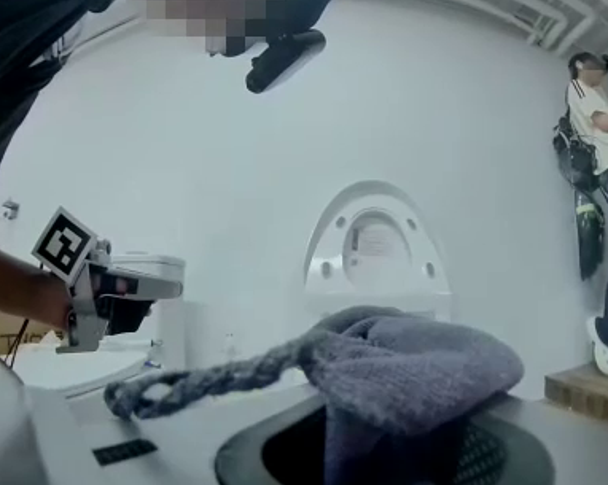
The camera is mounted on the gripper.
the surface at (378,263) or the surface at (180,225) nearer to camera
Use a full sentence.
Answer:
The nearer to the camera, of the surface at (378,263) and the surface at (180,225), is the surface at (378,263).
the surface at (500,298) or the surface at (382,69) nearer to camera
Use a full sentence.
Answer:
The nearer to the camera, of the surface at (500,298) and the surface at (382,69), is the surface at (500,298).
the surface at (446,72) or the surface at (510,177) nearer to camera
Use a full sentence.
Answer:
The nearer to the camera, of the surface at (446,72) and the surface at (510,177), is the surface at (510,177).
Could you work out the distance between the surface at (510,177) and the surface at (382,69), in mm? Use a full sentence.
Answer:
Taking depth into account, the surface at (510,177) and the surface at (382,69) are 847 mm apart.
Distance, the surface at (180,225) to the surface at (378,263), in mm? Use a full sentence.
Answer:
The surface at (378,263) lies at a distance from the surface at (180,225) of about 785 mm.
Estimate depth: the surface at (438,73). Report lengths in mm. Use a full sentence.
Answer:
The depth of the surface at (438,73) is 1016 mm.
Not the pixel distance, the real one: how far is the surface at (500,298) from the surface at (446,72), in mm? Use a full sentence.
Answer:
Measured in 3D, the distance from the surface at (500,298) to the surface at (446,72) is 1226 mm.
